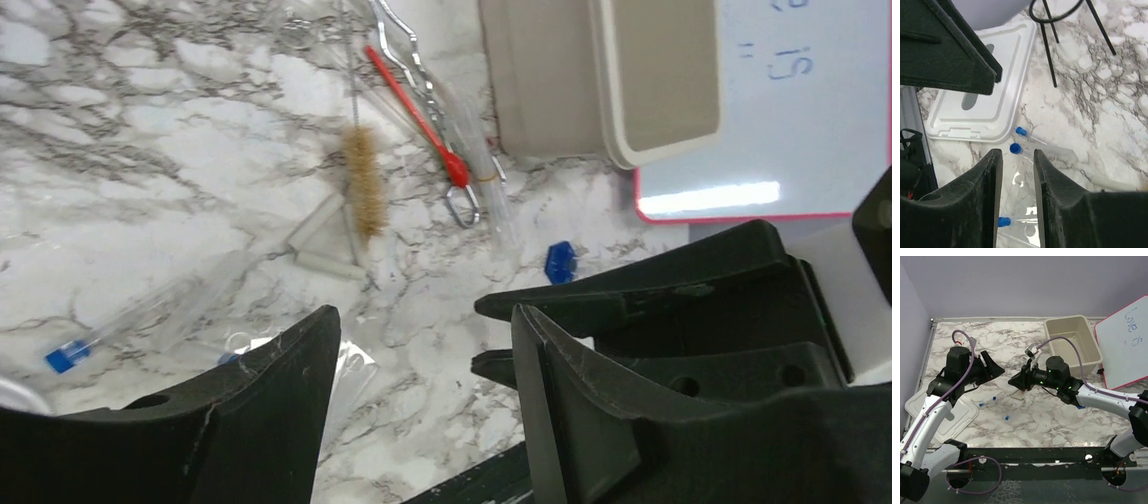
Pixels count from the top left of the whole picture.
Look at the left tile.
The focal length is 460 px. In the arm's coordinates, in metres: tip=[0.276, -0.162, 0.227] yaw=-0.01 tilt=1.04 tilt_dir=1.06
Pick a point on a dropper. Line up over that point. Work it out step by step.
Dropper: at (415, 114)
Where the gripper would land: (239, 280)
Error right in the picture ~ 0.140 m
Error up in the picture ~ 0.138 m
Picture right, in the arm's axes = (cos(yaw), sin(yaw)) = (cos(-0.01), sin(-0.01)) = (1.000, -0.010)
Picture up, in the arm's axes = (-sin(yaw), cos(yaw)) = (0.010, 1.000)
Move = error right * picture right + error up * picture up = 0.140 * (1.000, -0.010) + 0.138 * (0.010, 1.000) = (0.141, 0.137) m
Goal = tip + move = (0.276, -0.162) + (0.141, 0.137) = (0.417, -0.025) m
Distance to move = sqrt(0.141**2 + 0.137**2) = 0.197 m
Lined up before moving (within 0.02 m)? 0.197 >= 0.02, so no
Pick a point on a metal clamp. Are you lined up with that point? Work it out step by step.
Metal clamp: at (464, 223)
Where the gripper would land: (239, 280)
Error right in the picture ~ 0.204 m
Error up in the picture ~ 0.047 m
Picture right, in the arm's axes = (cos(yaw), sin(yaw)) = (cos(-0.01), sin(-0.01)) = (1.000, -0.010)
Picture up, in the arm's axes = (-sin(yaw), cos(yaw)) = (0.010, 1.000)
Move = error right * picture right + error up * picture up = 0.204 * (1.000, -0.010) + 0.047 * (0.010, 1.000) = (0.204, 0.045) m
Goal = tip + move = (0.276, -0.162) + (0.204, 0.045) = (0.480, -0.117) m
Distance to move = sqrt(0.204**2 + 0.045**2) = 0.209 m
Lined up (within 0.02 m)? 0.209 >= 0.02, so no
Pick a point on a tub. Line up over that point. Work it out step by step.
Tub: at (547, 94)
Where the gripper would land: (239, 280)
Error right in the picture ~ 0.227 m
Error up in the picture ~ 0.155 m
Picture right, in the arm's axes = (cos(yaw), sin(yaw)) = (cos(-0.01), sin(-0.01)) = (1.000, -0.010)
Picture up, in the arm's axes = (-sin(yaw), cos(yaw)) = (0.010, 1.000)
Move = error right * picture right + error up * picture up = 0.227 * (1.000, -0.010) + 0.155 * (0.010, 1.000) = (0.229, 0.153) m
Goal = tip + move = (0.276, -0.162) + (0.229, 0.153) = (0.505, -0.009) m
Distance to move = sqrt(0.229**2 + 0.153**2) = 0.275 m
Lined up before moving (within 0.02 m)? 0.275 >= 0.02, so no
